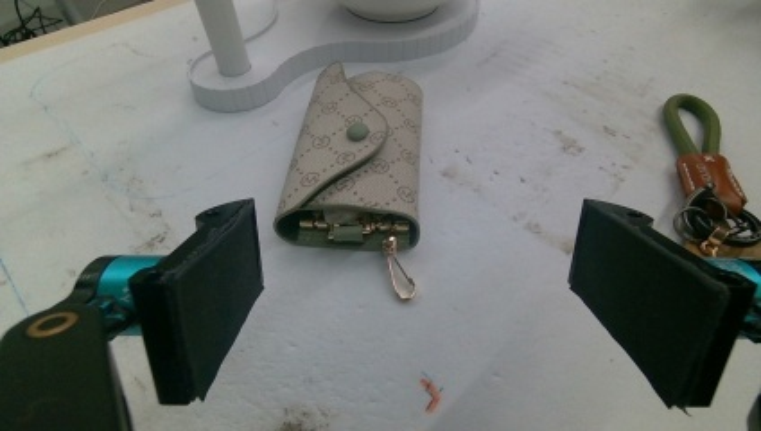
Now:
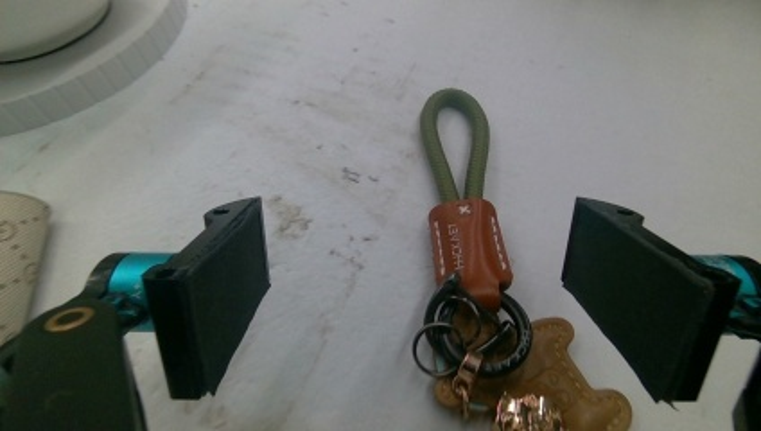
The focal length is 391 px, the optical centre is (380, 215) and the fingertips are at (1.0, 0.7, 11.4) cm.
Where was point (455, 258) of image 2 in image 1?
[704, 180]
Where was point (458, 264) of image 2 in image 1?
[707, 183]
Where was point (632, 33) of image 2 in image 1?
out of view
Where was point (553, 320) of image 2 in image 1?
out of view
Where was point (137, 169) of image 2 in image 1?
[461, 96]
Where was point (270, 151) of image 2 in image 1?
[550, 106]
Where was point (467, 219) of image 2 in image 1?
[711, 164]
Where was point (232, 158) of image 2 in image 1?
[524, 104]
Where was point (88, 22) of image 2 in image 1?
[428, 10]
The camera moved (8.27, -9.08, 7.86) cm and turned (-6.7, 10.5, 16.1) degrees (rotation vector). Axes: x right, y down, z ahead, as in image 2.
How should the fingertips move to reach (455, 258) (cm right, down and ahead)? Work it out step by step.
Same point in image 1: (704, 180)
Lens distortion: small
Without the rotation = (704, 180) rotated by (6.7, -10.5, -16.1) degrees = (580, 69)
Shift in y = 69 - 258 = -189 px
Pixels from centre = 69 - 215 = -146 px
Depth = (focal length * move down - pixels from centre * move ahead) / shift = (391 * (-9.08) - (-146) * 7.86) / (-189) = (-3550.28 - (-1147.56)) / (-189) = -2402.72 / (-189) = 12.7 cm
Right of the camera = (x - centre x) * depth / focal length = (455 - 380) * 12.7 / 391 = 2.4 cm
Down from the camera = (y - centre y) * depth / focal length = (258 - 215) * 12.7 / 391 = 1.4 cm
Offset = (right, down, depth) - fingertips = (2.4, 1.4, 12.7) - (1.0, 0.7, 11.4) = (1.4, 0.7, 1.3) cm
Between the fingers? maybe
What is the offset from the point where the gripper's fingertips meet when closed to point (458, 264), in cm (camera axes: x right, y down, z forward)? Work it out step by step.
Same point in image 1: (707, 183)
Lens distortion: small
Without the rotation = (707, 183) rotated by (6.7, -10.5, -16.1) degrees = (583, 71)
Shift in y = 71 - 264 = -193 px
Pixels from centre = 71 - 215 = -144 px
Depth = (focal length * move down - pixels from centre * move ahead) / shift = (391 * (-9.08) - (-144) * 7.86) / (-193) = (-3550.28 - (-1131.84)) / (-193) = -2418.44 / (-193) = 12.5 cm
Right of the camera = (x - centre x) * depth / focal length = (458 - 380) * 12.5 / 391 = 2.5 cm
Down from the camera = (y - centre y) * depth / focal length = (264 - 215) * 12.5 / 391 = 1.6 cm
Offset = (right, down, depth) - fingertips = (2.5, 1.6, 12.5) - (1.0, 0.7, 11.4) = (1.5, 0.9, 1.1) cm
Between the fingers? maybe
